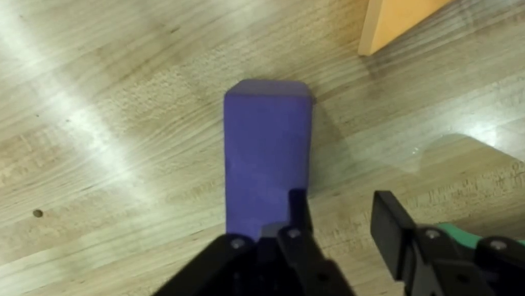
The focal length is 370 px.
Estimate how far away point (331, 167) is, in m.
0.248
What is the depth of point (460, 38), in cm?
21.9
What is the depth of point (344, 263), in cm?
27.1
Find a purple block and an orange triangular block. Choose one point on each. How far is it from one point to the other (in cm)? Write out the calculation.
Purple block: pixel (268, 105), depth ≈ 15.9 cm
Orange triangular block: pixel (399, 8), depth ≈ 18.0 cm
Difference in the image plane ≈ 8.1 cm
Depth difference = 18.0 - 15.9 = 2.1 cm
Straight-line distance = √(difference in the image plane² + depth difference²) = √(8.1² + 2.1²) = 8.4 cm
